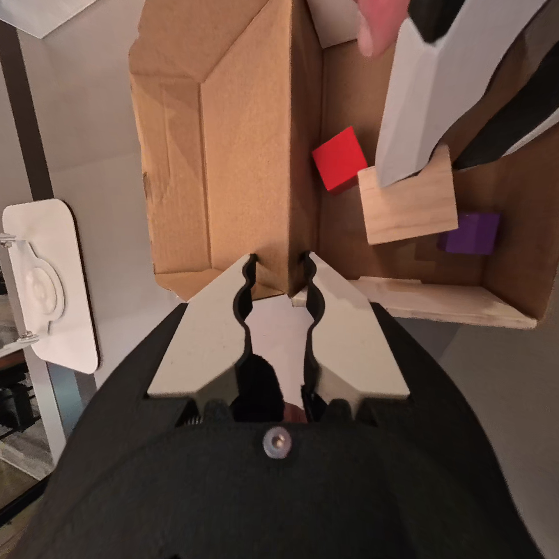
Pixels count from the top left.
How far do you reckon the spot at (11,316) is from the spot at (505,77)?
(A) 6088 millimeters
(B) 3148 millimeters
(C) 1627 millimeters
(D) 11775 millimeters
B
Guess how far the spot at (11,316) is from the lens.
(A) 2047 millimeters
(B) 3109 millimeters
(C) 1347 millimeters
A
is the spot at (553,464) nearer to camera compared to the spot at (10,133)
(A) Yes
(B) No
A
